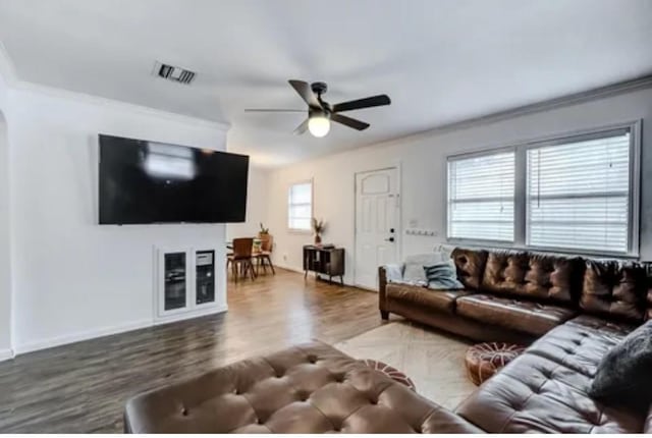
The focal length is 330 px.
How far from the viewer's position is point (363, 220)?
18.9 feet

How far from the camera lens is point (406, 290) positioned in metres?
3.71

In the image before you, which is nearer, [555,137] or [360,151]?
[555,137]

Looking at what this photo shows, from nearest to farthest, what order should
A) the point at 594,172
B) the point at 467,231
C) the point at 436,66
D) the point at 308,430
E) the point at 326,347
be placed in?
the point at 308,430, the point at 326,347, the point at 436,66, the point at 594,172, the point at 467,231

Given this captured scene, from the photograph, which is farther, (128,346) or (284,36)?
(128,346)

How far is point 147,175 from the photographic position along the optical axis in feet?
11.5

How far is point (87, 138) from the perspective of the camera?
3.36 m

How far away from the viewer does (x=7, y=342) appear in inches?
114

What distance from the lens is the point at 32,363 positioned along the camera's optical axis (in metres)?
2.82

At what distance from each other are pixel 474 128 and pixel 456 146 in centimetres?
30

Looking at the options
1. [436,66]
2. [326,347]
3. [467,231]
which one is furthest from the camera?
[467,231]

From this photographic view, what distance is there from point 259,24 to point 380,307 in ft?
10.5

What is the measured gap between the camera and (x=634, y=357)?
144 cm

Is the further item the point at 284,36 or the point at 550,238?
the point at 550,238

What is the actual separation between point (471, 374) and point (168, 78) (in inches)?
137

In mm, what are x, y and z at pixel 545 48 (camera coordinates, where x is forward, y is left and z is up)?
(2473, -1647, 1280)

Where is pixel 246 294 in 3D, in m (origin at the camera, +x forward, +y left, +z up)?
(5.28, 1.28, -1.22)

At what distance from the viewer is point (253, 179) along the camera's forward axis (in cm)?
838

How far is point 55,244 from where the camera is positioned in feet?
10.5

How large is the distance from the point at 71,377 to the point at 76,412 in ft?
1.90

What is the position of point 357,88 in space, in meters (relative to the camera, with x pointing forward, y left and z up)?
(3.15, -0.30, 1.25)

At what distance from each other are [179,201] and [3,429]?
2.33 meters

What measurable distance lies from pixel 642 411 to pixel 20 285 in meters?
4.45
